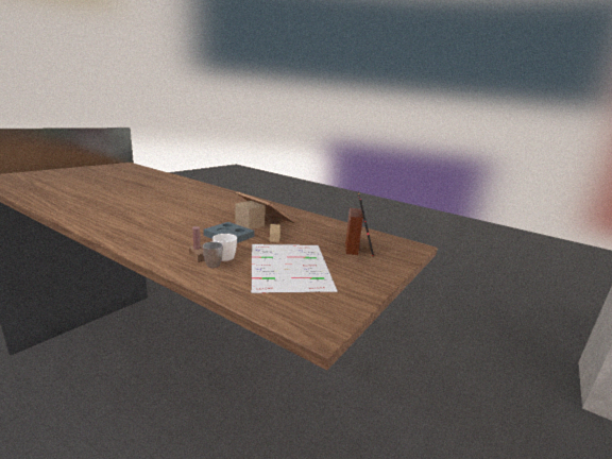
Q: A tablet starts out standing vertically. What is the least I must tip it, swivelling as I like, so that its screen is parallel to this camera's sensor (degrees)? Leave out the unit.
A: 20
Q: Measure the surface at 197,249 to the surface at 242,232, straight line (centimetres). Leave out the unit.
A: 18.9
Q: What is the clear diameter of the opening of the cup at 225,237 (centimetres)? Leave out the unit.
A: 6.1
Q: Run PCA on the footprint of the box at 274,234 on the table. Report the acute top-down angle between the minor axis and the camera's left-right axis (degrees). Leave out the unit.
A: 5
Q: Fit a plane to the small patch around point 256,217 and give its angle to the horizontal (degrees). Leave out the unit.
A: 90
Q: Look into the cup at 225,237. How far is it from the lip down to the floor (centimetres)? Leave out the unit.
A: 5.6
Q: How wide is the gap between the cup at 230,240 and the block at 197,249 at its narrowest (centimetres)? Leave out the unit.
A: 1.1
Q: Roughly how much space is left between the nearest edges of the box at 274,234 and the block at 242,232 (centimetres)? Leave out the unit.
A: 5.0
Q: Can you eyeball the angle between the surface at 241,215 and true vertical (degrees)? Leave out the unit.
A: 0
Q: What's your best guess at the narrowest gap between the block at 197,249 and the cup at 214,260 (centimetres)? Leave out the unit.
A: 1.3
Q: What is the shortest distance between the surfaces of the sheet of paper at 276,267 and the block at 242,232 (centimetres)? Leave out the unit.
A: 4.0
